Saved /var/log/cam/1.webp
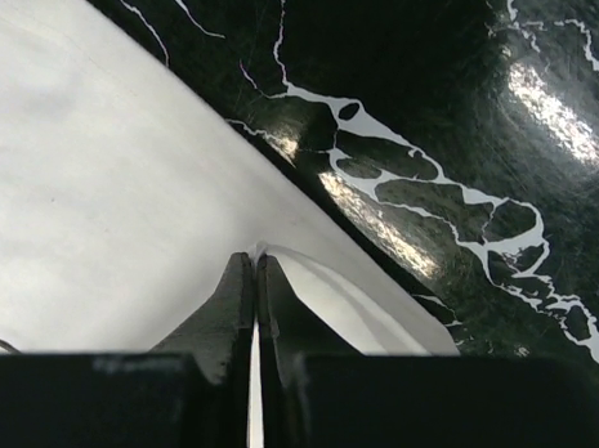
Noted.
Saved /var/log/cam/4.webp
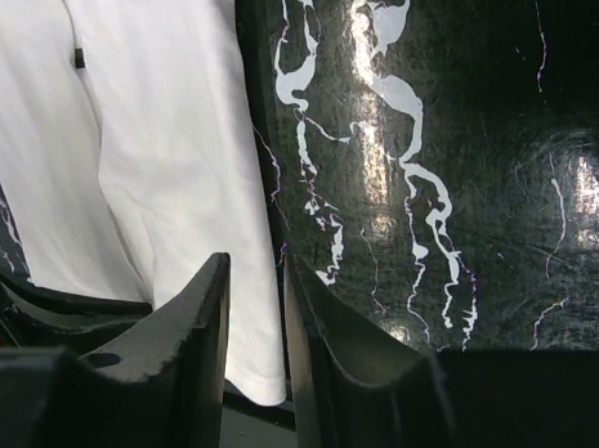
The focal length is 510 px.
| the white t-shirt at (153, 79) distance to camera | 24.6 cm |
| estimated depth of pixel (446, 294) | 23.1 cm |
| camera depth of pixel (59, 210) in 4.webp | 34.4 cm |
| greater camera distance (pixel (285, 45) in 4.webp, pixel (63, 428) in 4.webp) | pixel (285, 45) in 4.webp |
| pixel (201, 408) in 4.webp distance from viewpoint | 10.3 cm |
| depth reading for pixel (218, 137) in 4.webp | 24.0 cm |
